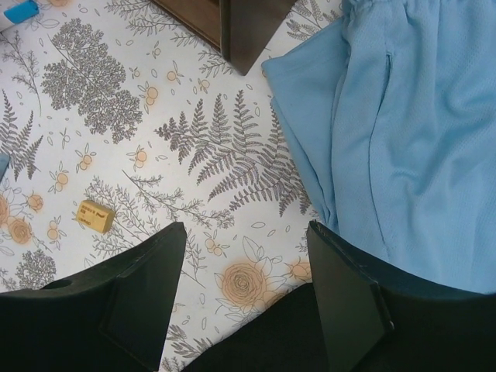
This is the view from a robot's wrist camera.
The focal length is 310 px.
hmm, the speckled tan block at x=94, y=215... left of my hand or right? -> left
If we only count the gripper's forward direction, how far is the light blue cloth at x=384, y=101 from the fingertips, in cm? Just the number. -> 9.8
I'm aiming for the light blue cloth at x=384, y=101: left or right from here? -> right
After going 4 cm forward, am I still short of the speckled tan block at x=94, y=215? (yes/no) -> Yes.
